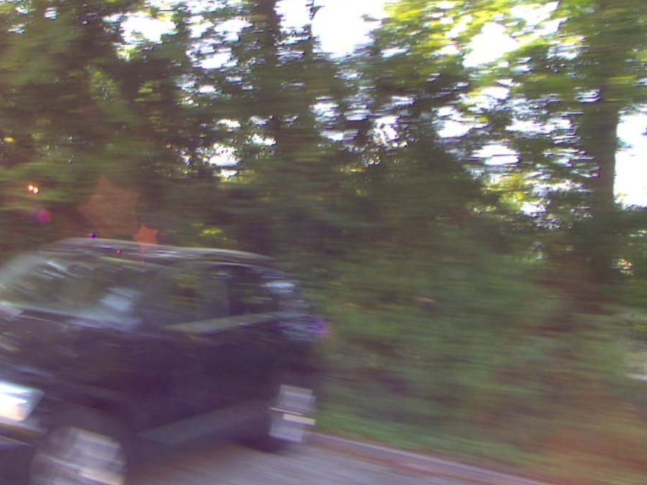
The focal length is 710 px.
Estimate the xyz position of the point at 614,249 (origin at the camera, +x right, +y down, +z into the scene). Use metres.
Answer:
(3.62, 0.11, 9.88)

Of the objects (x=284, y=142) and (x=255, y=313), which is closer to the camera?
(x=255, y=313)

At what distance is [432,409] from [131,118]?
554 centimetres

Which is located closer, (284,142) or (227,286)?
(227,286)

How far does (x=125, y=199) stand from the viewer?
904cm

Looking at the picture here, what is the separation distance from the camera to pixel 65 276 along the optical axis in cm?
450

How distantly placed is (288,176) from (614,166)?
506 centimetres

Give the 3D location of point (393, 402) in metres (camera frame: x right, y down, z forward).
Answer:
(0.69, 1.57, 7.42)

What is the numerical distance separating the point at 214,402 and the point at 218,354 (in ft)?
7.82

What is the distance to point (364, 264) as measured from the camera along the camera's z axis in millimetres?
8089

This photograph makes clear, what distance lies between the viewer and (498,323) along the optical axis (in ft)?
25.8

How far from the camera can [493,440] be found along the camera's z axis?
263 inches

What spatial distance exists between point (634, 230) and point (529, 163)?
51.2 inches

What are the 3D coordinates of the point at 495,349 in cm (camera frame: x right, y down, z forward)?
(172, 107, 768)

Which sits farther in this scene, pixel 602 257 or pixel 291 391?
pixel 602 257

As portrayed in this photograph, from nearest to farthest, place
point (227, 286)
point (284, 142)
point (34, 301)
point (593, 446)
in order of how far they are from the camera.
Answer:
point (34, 301) < point (227, 286) < point (593, 446) < point (284, 142)

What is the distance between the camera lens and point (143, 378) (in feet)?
13.5

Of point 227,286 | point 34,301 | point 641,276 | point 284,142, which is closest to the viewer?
point 34,301

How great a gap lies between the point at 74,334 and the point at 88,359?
17cm

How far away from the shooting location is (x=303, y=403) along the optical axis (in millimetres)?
6297

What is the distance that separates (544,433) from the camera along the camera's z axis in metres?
7.58

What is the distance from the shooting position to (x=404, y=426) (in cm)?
688

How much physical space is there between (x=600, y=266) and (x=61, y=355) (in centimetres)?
705
